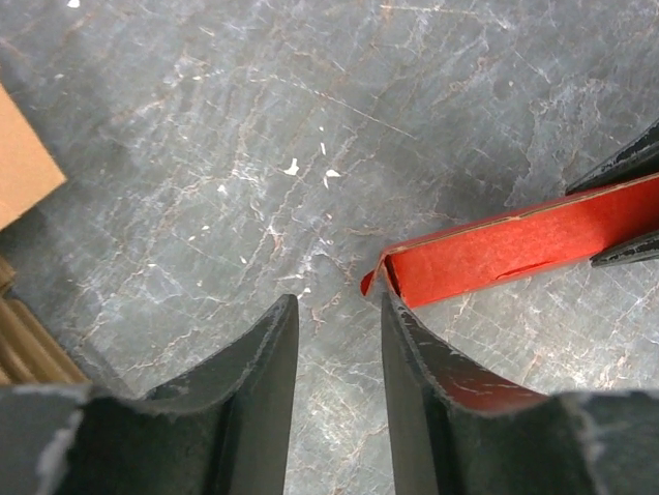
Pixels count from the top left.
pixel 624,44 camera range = 26.4 cm.
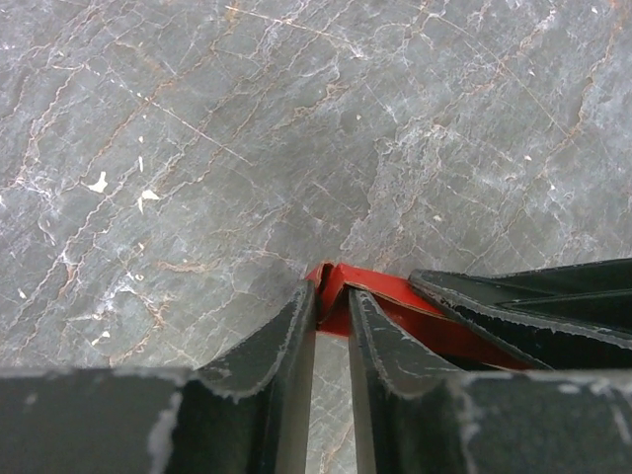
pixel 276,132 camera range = 23.8 cm.
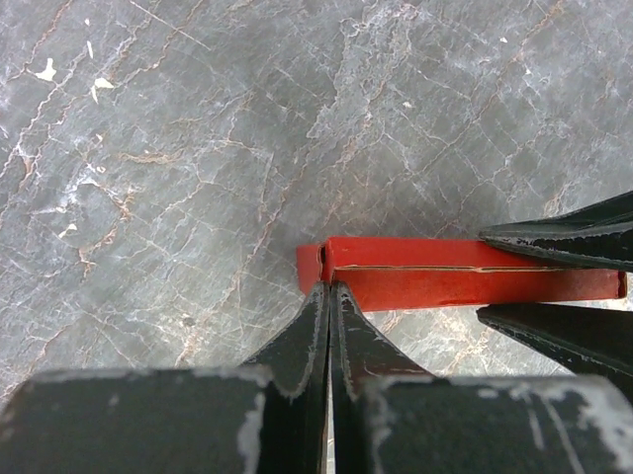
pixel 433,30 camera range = 24.0 cm.
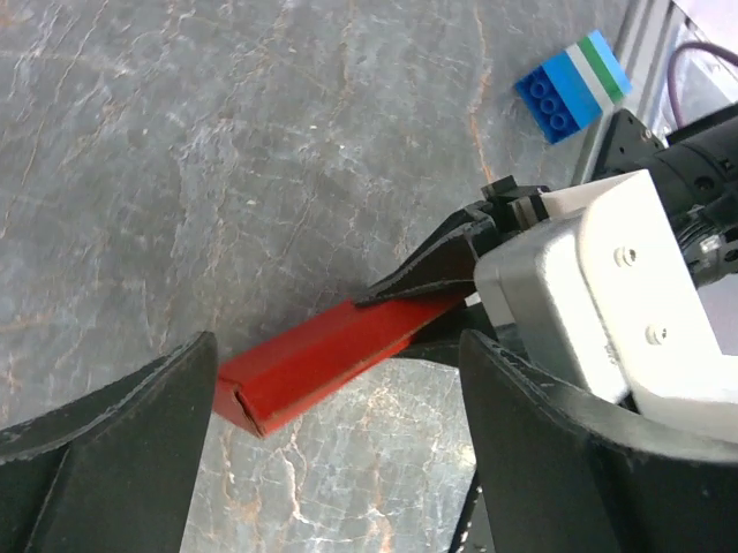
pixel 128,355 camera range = 26.1 cm.
